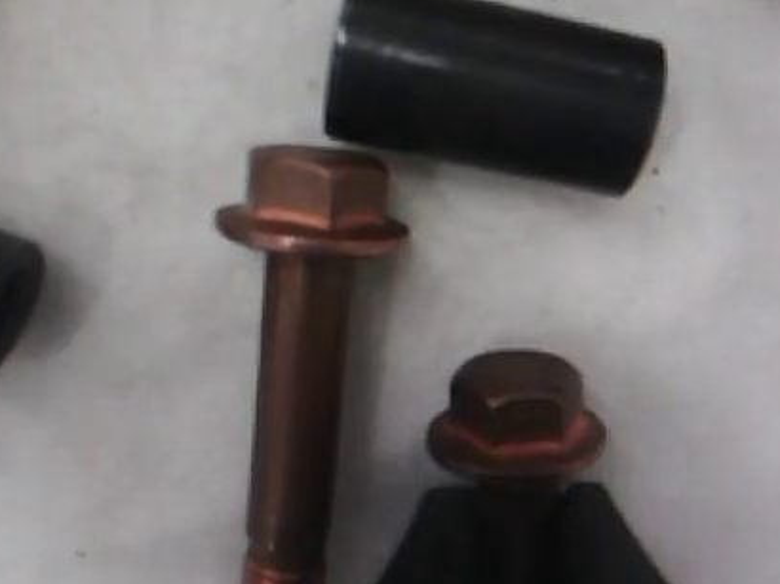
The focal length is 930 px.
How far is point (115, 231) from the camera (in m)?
0.100
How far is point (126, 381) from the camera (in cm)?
10.4
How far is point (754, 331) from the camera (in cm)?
11.6
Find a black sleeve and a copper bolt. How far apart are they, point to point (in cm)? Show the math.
Black sleeve: pixel (495, 78), depth ≈ 9.1 cm
Copper bolt: pixel (516, 415), depth ≈ 9.8 cm
Offset across the image ≈ 3.4 cm
Depth offset = 9.8 - 9.1 = 0.7 cm
Total distance = sqrt(offset across the image^2 + depth offset^2) = sqrt(3.4^2 + 0.7^2) = 3.5 cm
